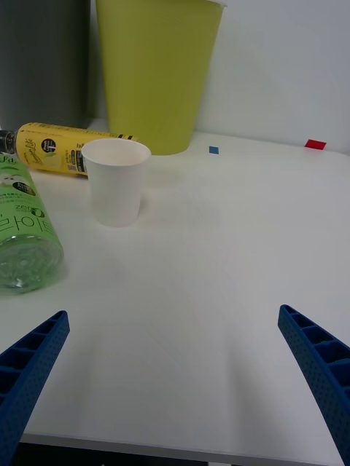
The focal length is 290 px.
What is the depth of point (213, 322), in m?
0.245
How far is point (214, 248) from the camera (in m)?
0.325
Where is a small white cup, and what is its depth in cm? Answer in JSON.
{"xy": [116, 175], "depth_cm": 28.2}
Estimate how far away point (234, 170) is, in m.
0.502
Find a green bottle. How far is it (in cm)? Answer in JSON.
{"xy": [29, 250], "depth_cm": 21.9}
